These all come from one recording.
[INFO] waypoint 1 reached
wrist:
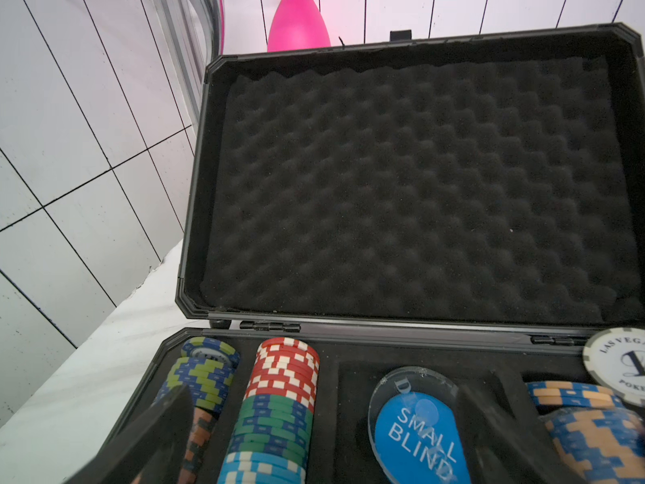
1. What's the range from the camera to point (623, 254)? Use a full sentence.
Measured from the camera, point (623, 254) is 18.7cm away.
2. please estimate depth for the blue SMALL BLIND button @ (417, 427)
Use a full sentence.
The camera sees the blue SMALL BLIND button @ (417, 427) at a depth of 13.8cm.
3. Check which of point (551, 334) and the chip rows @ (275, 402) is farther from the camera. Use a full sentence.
Of point (551, 334) and the chip rows @ (275, 402), the camera is farther from point (551, 334).
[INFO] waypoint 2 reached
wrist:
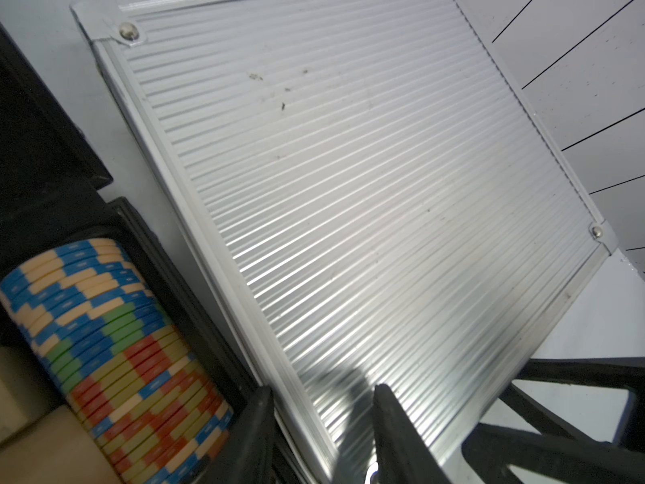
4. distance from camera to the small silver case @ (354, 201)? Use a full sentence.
In camera coordinates, the small silver case @ (354, 201) has a depth of 10.4cm.
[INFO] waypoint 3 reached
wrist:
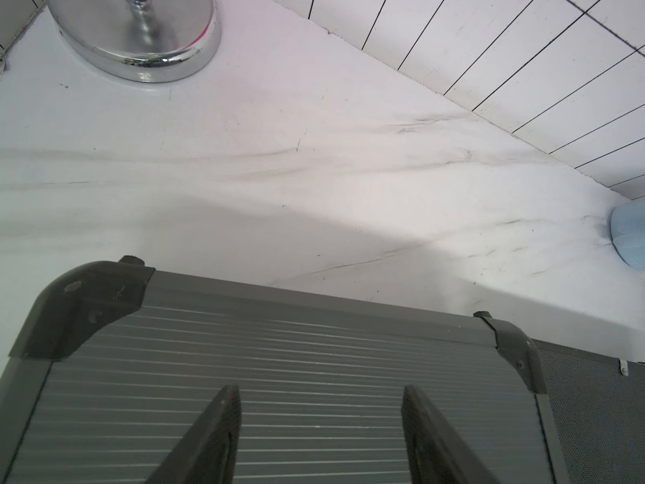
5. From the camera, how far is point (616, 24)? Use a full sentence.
The distance between the lens and point (616, 24) is 29.9cm.
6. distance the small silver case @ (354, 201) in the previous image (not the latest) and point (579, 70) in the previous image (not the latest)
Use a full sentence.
The distance from the small silver case @ (354, 201) in the previous image (not the latest) to point (579, 70) in the previous image (not the latest) is 33.8cm.
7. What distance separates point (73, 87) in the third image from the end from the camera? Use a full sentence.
The distance between the lens and point (73, 87) in the third image from the end is 26.3cm.
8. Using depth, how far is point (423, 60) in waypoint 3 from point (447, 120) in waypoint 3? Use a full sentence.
Between point (423, 60) in waypoint 3 and point (447, 120) in waypoint 3, the distance is 8.1cm.
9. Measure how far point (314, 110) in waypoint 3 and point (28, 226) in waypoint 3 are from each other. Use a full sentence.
The direct distance between point (314, 110) in waypoint 3 and point (28, 226) in waypoint 3 works out to 28.8cm.
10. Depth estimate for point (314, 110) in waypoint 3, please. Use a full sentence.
From where the picture was taken, point (314, 110) in waypoint 3 is about 31.9cm away.
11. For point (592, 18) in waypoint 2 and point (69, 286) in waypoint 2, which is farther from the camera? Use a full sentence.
Between point (592, 18) in waypoint 2 and point (69, 286) in waypoint 2, the more distant from the lens is point (592, 18) in waypoint 2.
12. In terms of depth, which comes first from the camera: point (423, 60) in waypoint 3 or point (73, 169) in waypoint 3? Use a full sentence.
Comparing point (423, 60) in waypoint 3 and point (73, 169) in waypoint 3, the smaller distance from the camera belongs to point (73, 169) in waypoint 3.
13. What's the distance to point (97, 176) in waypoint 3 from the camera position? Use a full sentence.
The camera's distance to point (97, 176) in waypoint 3 comes out to 23.1cm.
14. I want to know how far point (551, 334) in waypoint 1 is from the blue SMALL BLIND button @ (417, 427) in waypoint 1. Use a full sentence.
The blue SMALL BLIND button @ (417, 427) in waypoint 1 lies at a distance from point (551, 334) in waypoint 1 of about 10.3cm.
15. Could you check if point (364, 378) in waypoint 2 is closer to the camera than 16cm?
yes
